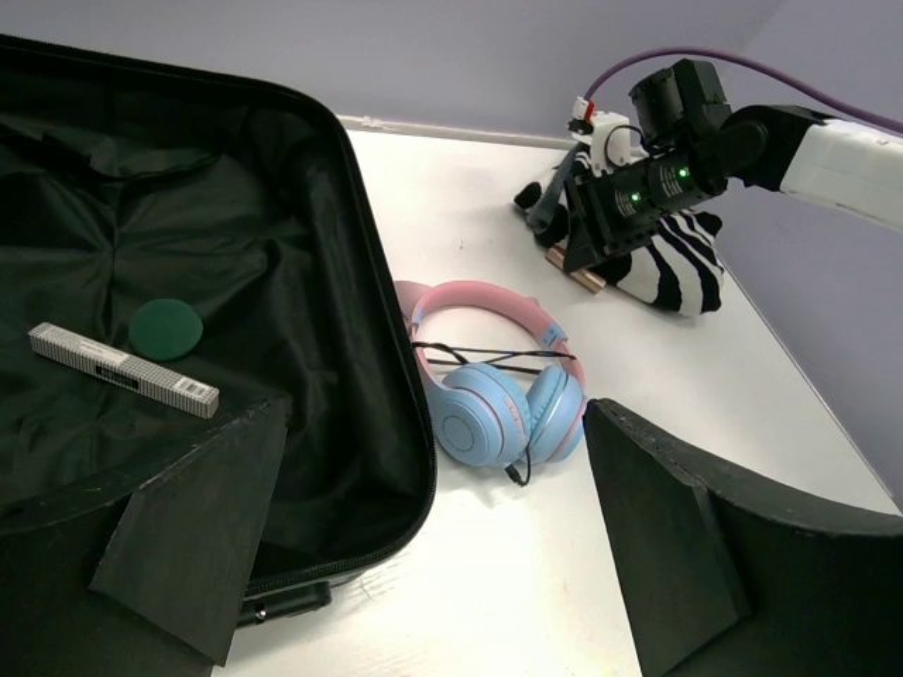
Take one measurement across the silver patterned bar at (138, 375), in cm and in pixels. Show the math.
Actual size ≈ 13.3 cm
Edges: (28, 332), (218, 406)
Size in pixels = sqrt((218 - 28)^2 + (406 - 332)^2) = 204 px
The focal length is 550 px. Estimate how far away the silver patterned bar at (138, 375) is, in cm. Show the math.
Depth = focal length * actual size / size in pixels = 550 * 13.3 / 204 = 35.9 cm
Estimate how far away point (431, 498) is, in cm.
33.9
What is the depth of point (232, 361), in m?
0.414
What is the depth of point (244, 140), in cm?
50.1
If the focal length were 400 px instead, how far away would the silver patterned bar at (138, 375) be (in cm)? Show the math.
Depth = focal length * actual size / size in pixels = 400 * 13.3 / 204 = 26.1 cm
